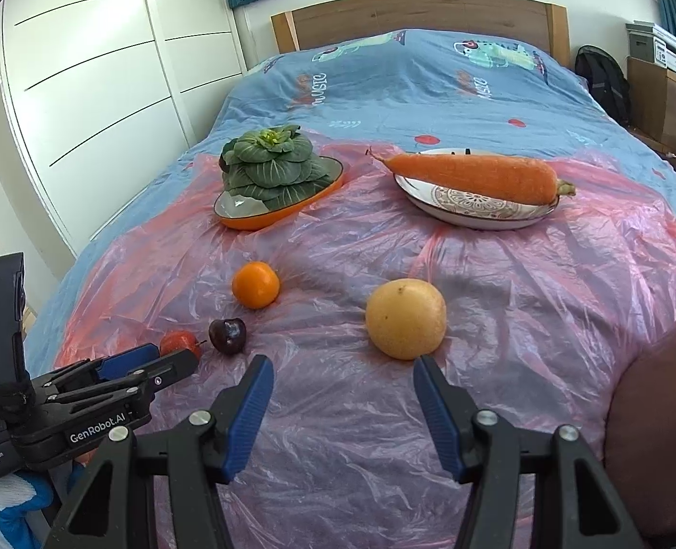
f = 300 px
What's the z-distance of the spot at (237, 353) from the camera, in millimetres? 200mm
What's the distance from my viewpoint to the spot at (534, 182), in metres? 0.232m
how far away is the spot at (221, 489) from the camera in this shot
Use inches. 4.8in
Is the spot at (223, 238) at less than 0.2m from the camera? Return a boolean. False
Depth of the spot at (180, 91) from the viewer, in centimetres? 99.1cm
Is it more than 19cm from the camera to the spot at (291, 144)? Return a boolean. True
